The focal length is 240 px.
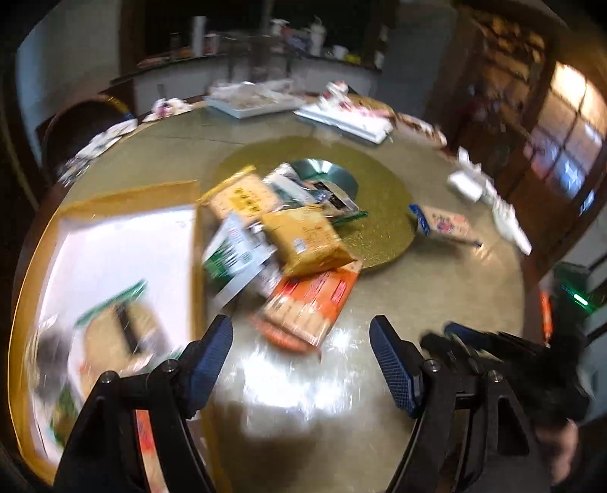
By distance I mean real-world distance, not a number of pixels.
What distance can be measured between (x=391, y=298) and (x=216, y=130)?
0.49m

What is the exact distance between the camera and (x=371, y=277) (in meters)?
0.28

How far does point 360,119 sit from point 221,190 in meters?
0.47

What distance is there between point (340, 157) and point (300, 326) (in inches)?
13.76

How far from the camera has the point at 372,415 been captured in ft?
0.58

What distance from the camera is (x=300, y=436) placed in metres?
0.16

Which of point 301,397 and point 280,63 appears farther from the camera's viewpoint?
point 280,63

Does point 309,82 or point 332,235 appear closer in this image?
point 332,235

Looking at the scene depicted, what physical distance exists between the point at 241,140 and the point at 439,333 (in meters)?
0.48

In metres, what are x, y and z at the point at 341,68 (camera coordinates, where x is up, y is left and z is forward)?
(1.339, -0.287, 1.369)

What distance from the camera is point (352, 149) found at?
46.0 centimetres

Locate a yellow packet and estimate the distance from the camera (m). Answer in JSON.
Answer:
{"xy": [303, 238], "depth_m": 0.195}

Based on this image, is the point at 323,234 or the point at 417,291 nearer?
the point at 323,234

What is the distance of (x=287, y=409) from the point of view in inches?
6.86

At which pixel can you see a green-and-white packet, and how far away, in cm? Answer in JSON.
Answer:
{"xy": [235, 253], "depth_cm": 19.6}

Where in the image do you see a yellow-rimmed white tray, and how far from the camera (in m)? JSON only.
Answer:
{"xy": [112, 206], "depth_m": 0.221}

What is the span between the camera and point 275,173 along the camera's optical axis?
294mm

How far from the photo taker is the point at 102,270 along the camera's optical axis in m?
0.19

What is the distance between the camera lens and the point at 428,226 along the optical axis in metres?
0.29

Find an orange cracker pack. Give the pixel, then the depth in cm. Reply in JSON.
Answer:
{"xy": [314, 299], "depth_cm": 19.2}

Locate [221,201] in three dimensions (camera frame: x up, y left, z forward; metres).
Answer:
(0.051, 0.092, 0.253)
